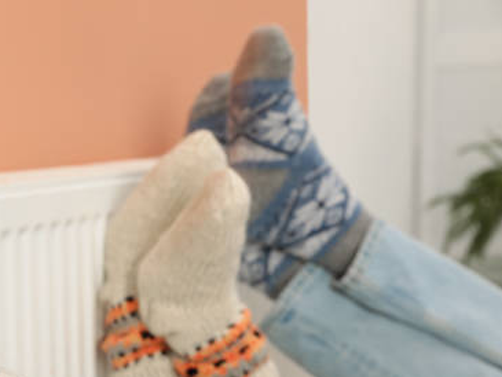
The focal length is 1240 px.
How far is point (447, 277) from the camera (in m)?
1.184
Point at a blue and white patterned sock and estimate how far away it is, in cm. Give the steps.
Position in the image: (281, 168)
Edges: (242, 52), (339, 275)
Apparent size = √((339 - 242)² + (275 - 52)²) = 243 px
Real size ≈ 24.0 cm
Depth = focal length × real size / apparent size = 1240 × 24.0 / 243 = 122.5 cm
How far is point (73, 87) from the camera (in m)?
1.182
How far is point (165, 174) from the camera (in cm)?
114.7
